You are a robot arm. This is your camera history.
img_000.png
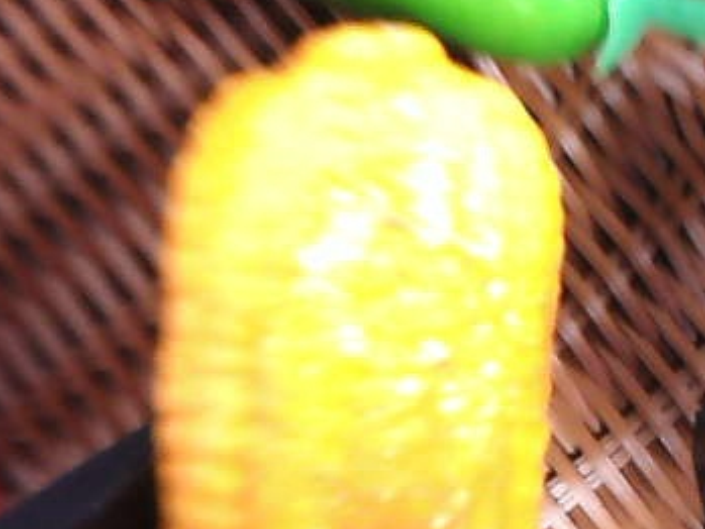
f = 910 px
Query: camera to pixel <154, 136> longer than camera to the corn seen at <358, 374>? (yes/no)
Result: Yes
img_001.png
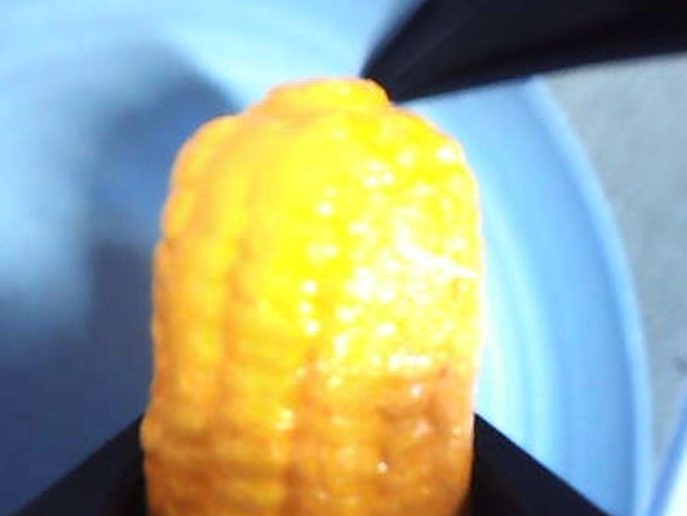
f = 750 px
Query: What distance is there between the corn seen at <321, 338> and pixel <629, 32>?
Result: About 5.8 cm
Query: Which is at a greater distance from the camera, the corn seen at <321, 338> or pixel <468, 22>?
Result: Pixel <468, 22>
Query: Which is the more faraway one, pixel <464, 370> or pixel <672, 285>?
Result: Pixel <672, 285>
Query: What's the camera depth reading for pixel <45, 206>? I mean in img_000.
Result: About 15.2 cm
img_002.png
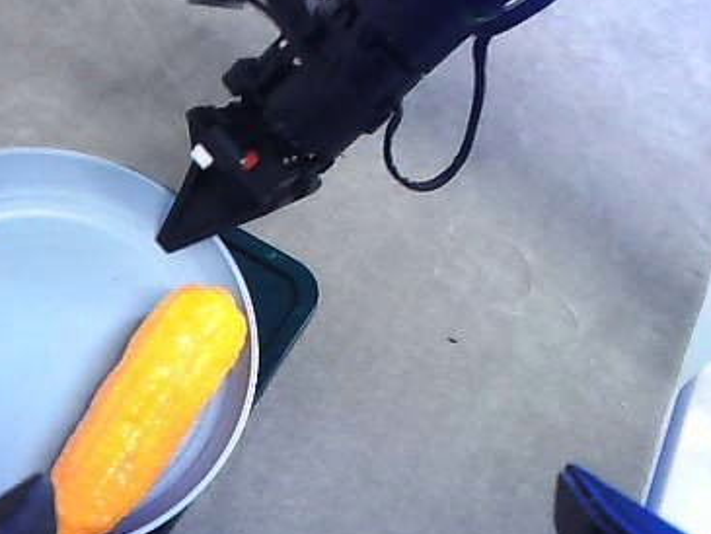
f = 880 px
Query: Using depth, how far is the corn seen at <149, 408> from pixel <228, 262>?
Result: About 10.0 cm
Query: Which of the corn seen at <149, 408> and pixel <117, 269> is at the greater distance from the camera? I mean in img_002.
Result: Pixel <117, 269>
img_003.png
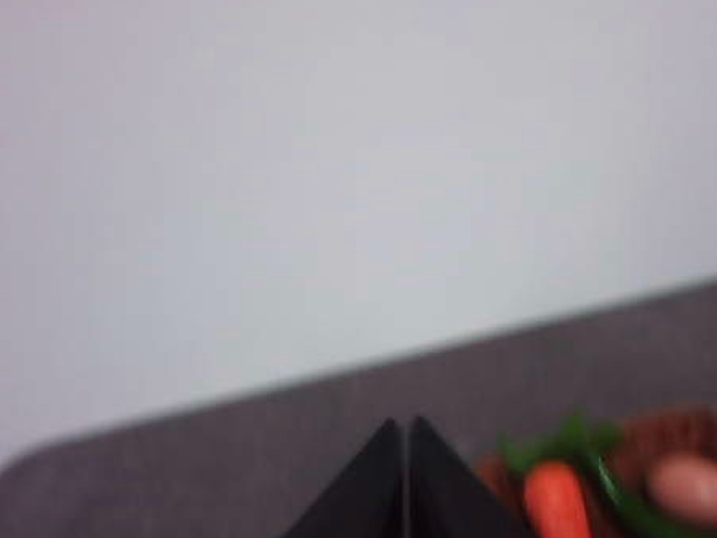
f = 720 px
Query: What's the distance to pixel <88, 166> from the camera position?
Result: About 70.3 cm
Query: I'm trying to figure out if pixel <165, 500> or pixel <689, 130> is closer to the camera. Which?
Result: Pixel <165, 500>
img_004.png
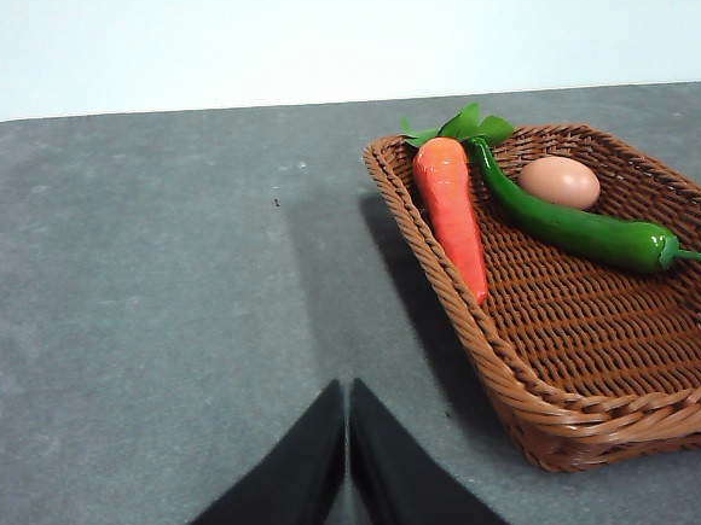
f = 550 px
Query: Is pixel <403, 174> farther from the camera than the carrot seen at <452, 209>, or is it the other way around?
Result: Pixel <403, 174>
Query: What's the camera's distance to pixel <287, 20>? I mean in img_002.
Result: About 39.2 cm
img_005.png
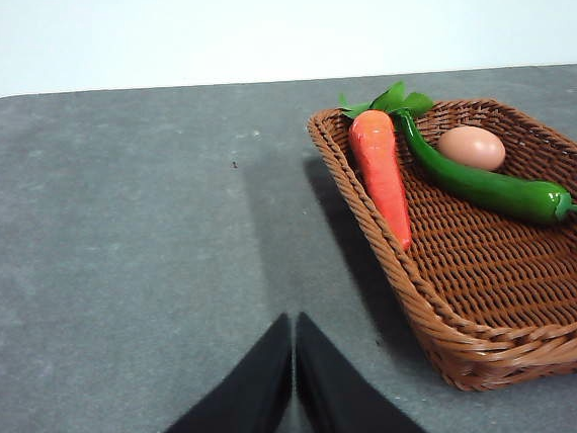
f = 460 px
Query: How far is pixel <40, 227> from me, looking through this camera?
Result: About 38.6 cm
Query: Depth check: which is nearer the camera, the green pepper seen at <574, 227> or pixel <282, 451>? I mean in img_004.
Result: Pixel <282, 451>
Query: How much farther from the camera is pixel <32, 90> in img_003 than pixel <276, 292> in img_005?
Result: 36.4 cm
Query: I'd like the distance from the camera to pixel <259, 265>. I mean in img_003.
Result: About 75.5 cm
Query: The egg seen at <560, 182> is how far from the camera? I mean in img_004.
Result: About 40.4 cm
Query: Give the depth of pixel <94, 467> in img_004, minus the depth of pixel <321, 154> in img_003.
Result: -47.6 cm
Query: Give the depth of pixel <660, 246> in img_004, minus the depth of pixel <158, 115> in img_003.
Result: -36.9 cm
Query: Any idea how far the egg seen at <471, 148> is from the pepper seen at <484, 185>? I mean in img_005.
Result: About 5.3 cm
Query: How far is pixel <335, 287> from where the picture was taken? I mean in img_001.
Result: About 8.1 cm
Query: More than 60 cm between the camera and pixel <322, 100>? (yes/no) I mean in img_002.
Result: No
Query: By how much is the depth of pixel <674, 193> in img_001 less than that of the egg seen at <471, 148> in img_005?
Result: 7.1 cm
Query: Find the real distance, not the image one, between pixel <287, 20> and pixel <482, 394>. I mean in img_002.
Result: About 24.0 cm
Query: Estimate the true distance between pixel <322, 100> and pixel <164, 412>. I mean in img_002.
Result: About 16.2 cm
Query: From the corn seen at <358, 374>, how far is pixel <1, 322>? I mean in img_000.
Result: About 8.2 cm
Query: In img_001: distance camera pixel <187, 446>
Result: About 8.7 cm
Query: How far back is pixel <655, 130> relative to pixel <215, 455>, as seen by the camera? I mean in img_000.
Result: About 4.3 cm
